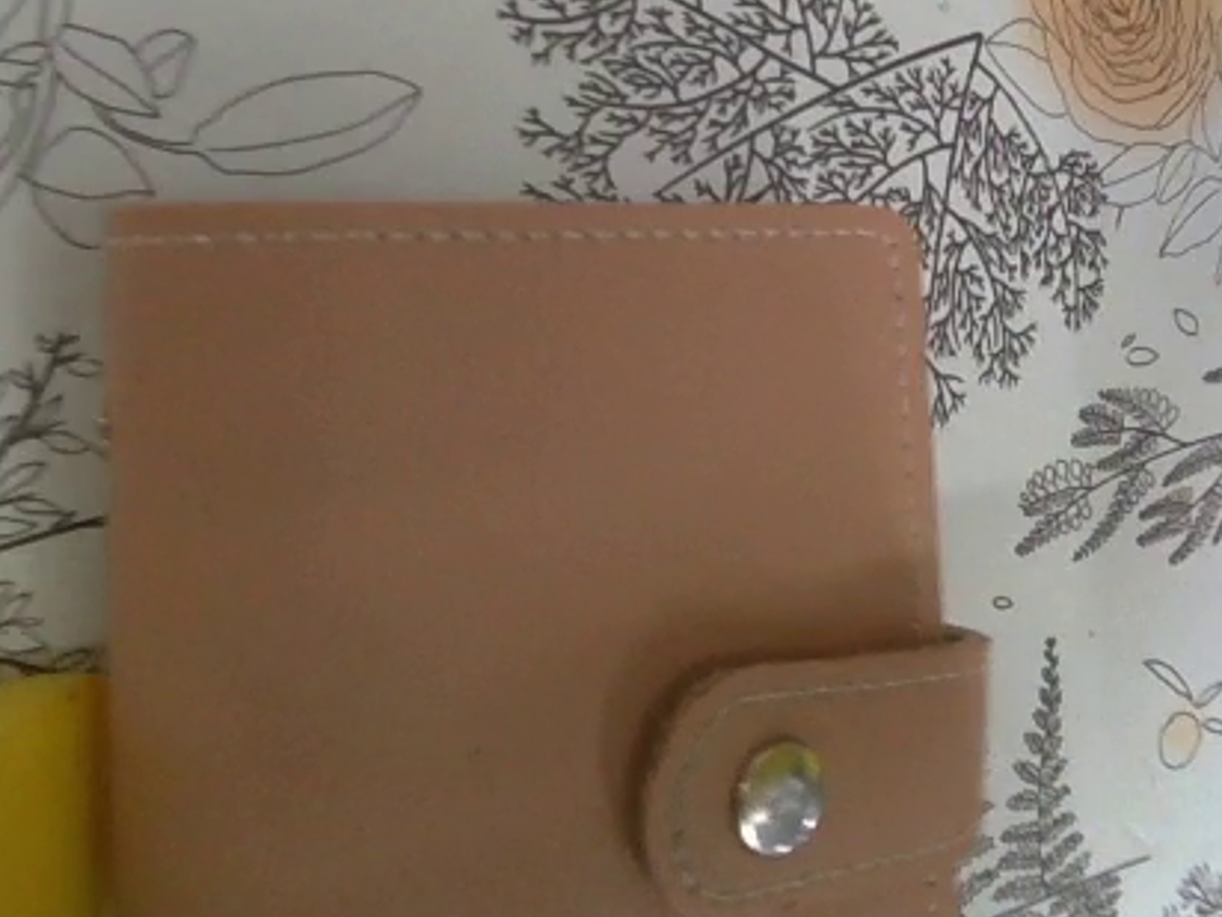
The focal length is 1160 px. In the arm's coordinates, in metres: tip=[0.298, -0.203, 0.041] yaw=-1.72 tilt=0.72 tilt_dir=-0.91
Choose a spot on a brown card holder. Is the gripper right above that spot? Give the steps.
Brown card holder: at (526, 517)
Going straight down, the gripper lands at: (684, 710)
Offset right in the image ≈ -0.013 m
Offset up in the image ≈ 0.017 m
Image right, in the arm's axes = (cos(yaw), sin(yaw)) = (cos(-1.72), sin(-1.72)) = (-0.149, -0.989)
Image up, in the arm's axes = (-sin(yaw), cos(yaw)) = (0.989, -0.149)
Move = offset right × image right + offset up × image up = -0.013 × (-0.149, -0.989) + 0.017 × (0.989, -0.149) = (0.019, 0.010) m
Goal = tip + move = (0.298, -0.203) + (0.019, 0.010) = (0.317, -0.193) m
Length of the move = √(0.019² + 0.010²) = 0.021 m
Lined up (within 0.02 m)? 0.021 ≥ 0.02, so no
